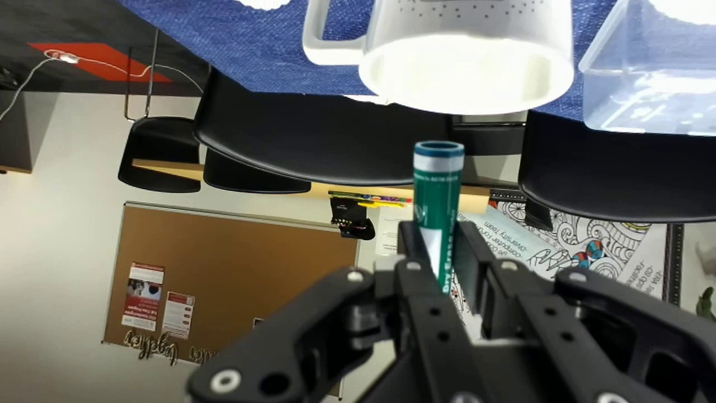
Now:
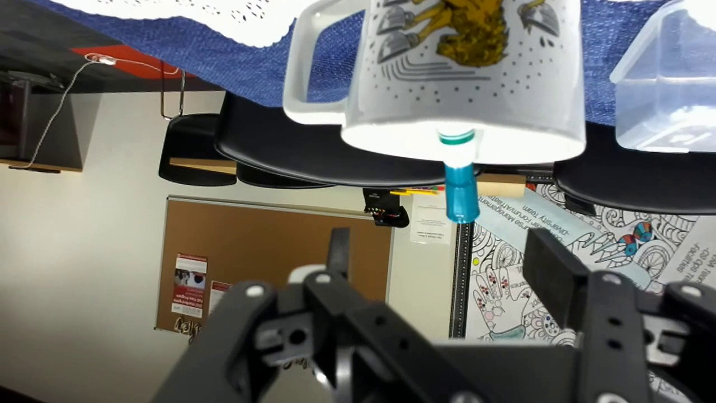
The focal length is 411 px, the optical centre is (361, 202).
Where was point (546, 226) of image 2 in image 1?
[506, 242]
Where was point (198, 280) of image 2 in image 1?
[153, 290]
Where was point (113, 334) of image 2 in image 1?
[55, 348]
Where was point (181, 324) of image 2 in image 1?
[132, 338]
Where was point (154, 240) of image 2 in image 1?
[108, 248]
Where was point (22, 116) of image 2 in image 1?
out of view
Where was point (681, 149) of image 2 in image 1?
[638, 129]
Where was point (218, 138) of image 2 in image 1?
[197, 126]
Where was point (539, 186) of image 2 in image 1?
[500, 203]
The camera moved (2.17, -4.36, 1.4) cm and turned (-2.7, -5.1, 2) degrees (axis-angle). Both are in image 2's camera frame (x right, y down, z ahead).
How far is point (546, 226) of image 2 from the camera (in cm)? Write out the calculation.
Same point in image 1: (506, 242)
Lens distortion: small
Corrected for the turn = (506, 242) rotated by (2.7, 5.1, -2) degrees = (549, 218)
Disparity in y = 218 - 226 = -8 px, too small to triangulate
Estimated depth ≈ 218.0 cm
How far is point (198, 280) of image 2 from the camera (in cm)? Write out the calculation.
Same point in image 1: (153, 290)
Lens distortion: small
Corrected for the turn = (153, 290) rotated by (2.7, 5.1, -2) degrees = (201, 273)
Disparity in y = 273 - 280 = -7 px, too small to triangulate
Estimated depth ≈ 286.0 cm
